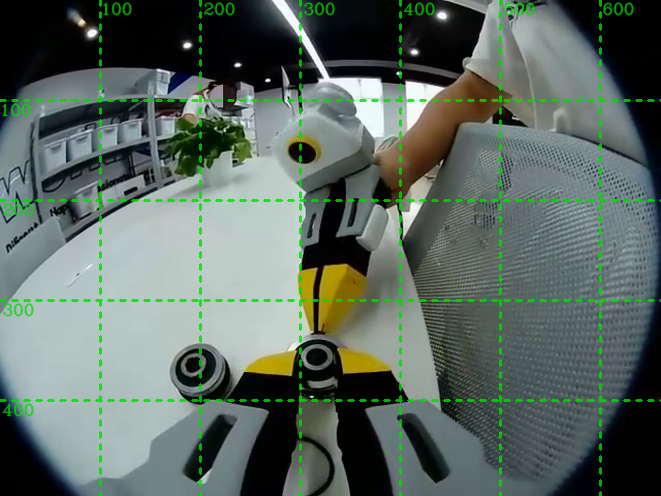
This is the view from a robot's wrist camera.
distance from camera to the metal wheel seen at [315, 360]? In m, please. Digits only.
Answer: 0.121
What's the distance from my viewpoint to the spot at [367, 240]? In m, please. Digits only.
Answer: 0.151
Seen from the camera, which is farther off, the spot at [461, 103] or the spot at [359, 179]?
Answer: spot at [461, 103]
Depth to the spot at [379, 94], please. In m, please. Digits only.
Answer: 4.290
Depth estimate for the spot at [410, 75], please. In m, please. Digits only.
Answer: 3.784
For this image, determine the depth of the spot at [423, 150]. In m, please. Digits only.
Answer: 0.240
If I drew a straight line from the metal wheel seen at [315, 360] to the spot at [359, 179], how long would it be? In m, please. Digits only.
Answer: 0.141
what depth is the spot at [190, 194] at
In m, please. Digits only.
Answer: 0.672
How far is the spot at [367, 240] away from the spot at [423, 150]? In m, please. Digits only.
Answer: 0.179
